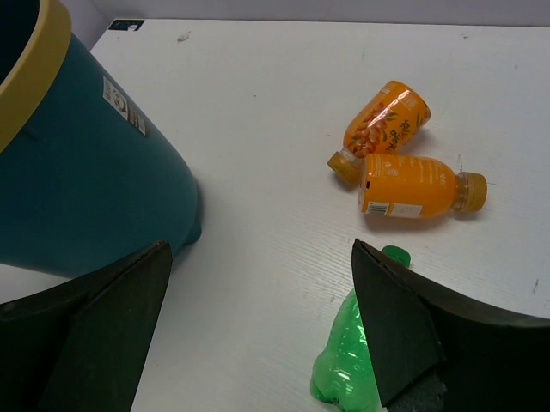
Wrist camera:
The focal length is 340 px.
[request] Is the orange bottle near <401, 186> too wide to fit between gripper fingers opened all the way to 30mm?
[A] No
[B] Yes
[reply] [B]
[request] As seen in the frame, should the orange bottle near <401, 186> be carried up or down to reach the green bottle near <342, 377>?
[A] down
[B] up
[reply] [A]
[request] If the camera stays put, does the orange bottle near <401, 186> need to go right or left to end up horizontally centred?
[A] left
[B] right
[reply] [A]
